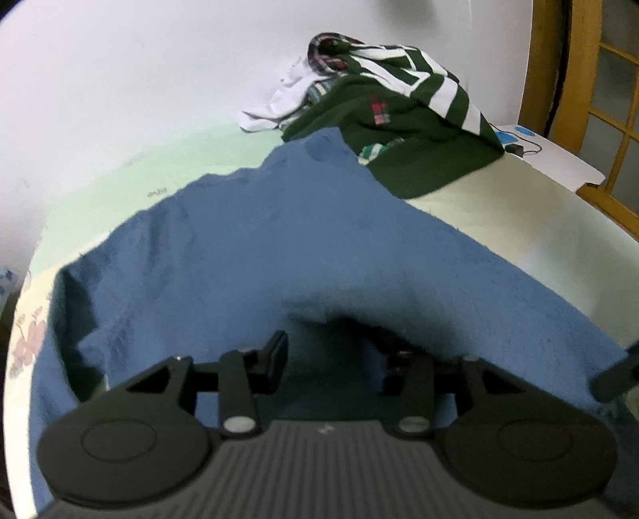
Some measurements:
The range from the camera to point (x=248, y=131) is 19.6 inches.
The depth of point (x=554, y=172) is 26.2 inches.
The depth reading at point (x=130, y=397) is 2.4 inches.
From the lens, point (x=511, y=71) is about 33.1 inches away.
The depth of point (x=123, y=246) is 9.9 inches.
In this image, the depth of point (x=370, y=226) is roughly 8.5 inches.
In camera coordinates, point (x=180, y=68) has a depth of 15.4 inches.
